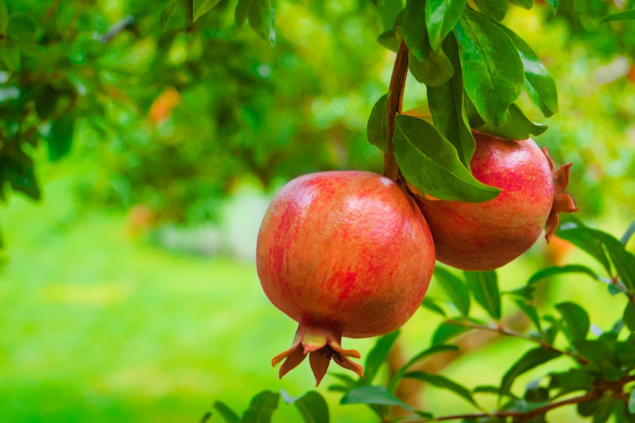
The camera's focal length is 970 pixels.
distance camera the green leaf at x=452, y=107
50.5 cm
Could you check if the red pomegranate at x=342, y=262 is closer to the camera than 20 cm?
nope
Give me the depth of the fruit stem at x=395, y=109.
51.2 cm
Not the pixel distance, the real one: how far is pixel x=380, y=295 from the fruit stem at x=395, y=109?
10.2 cm
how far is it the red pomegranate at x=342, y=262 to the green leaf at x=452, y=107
10.3 cm
